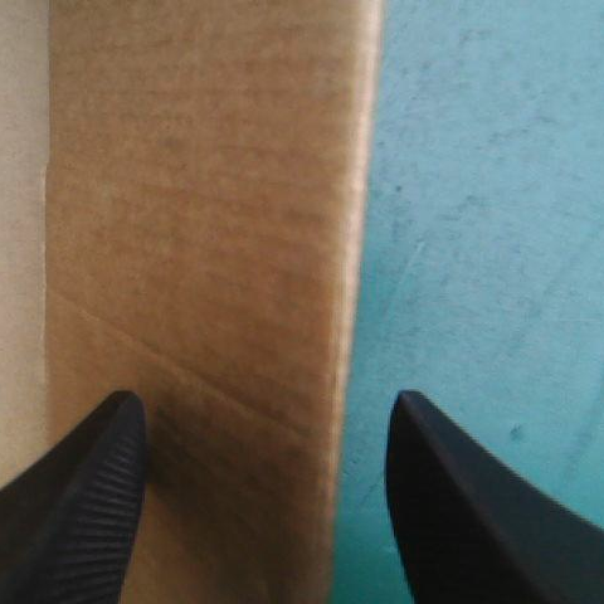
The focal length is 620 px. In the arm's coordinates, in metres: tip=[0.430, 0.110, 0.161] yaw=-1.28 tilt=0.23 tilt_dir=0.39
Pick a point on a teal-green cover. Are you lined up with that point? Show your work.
Teal-green cover: at (510, 189)
Going straight down, the gripper lands at: (263, 436)
Error right in the image ≈ 0.072 m
Error up in the image ≈ 0.049 m
Image right, in the arm's axes = (cos(yaw), sin(yaw)) = (cos(-1.28), sin(-1.28)) = (0.287, -0.958)
Image up, in the arm's axes = (-sin(yaw), cos(yaw)) = (0.958, 0.287)
Move = error right × image right + error up × image up = 0.072 × (0.287, -0.958) + 0.049 × (0.958, 0.287) = (0.068, -0.055) m
Goal = tip + move = (0.430, 0.110) + (0.068, -0.055) = (0.498, 0.055) m
Distance to move = √(0.068² + (-0.055)²) = 0.087 m
Lined up (within 0.02 m)? 0.087 ≥ 0.02, so no
